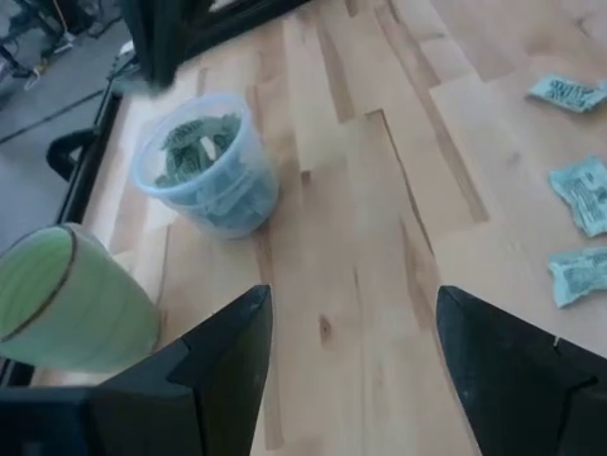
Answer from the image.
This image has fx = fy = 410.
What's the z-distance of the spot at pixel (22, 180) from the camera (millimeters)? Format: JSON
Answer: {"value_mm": 2656}
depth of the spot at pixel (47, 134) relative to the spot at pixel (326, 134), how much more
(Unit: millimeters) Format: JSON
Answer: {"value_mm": 2513}
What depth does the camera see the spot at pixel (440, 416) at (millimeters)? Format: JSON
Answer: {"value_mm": 218}
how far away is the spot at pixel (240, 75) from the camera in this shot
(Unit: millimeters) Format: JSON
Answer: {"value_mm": 525}
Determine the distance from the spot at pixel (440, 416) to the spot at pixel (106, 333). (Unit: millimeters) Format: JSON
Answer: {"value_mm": 218}
